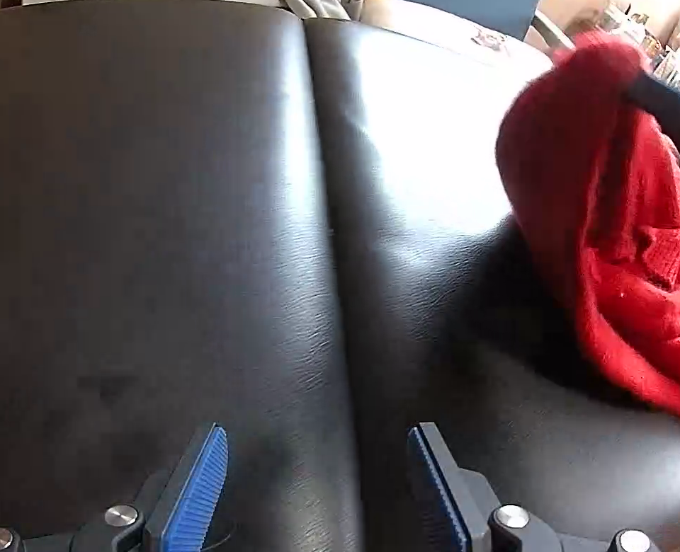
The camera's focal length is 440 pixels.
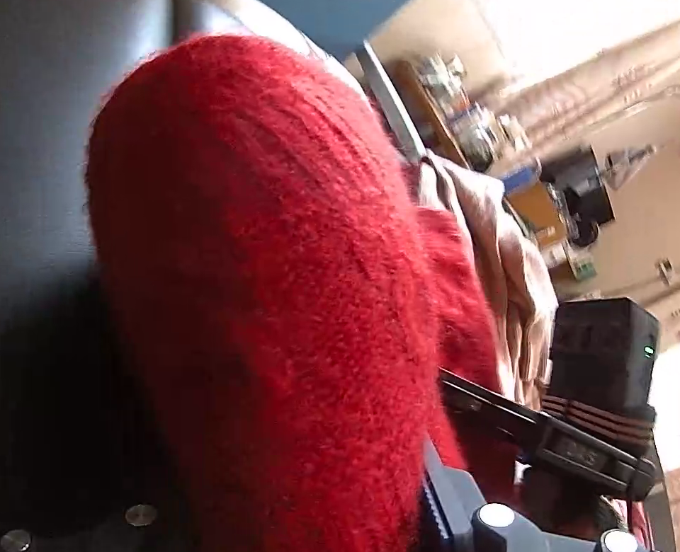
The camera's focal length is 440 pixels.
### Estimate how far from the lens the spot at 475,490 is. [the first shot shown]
~8.0 cm

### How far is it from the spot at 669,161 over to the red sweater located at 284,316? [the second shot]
~341.6 cm

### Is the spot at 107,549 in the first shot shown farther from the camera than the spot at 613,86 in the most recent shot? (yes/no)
no

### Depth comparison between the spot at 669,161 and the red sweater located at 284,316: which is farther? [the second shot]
the spot at 669,161

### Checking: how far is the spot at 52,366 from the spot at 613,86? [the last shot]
~198.7 cm

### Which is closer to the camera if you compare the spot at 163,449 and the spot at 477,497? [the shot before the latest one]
the spot at 477,497

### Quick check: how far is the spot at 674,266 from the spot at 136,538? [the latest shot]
~336.6 cm

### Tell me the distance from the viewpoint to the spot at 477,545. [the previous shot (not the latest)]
~6.5 cm

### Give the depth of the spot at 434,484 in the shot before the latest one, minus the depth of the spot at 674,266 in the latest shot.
-233.7 cm

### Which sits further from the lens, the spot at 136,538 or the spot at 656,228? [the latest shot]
the spot at 656,228

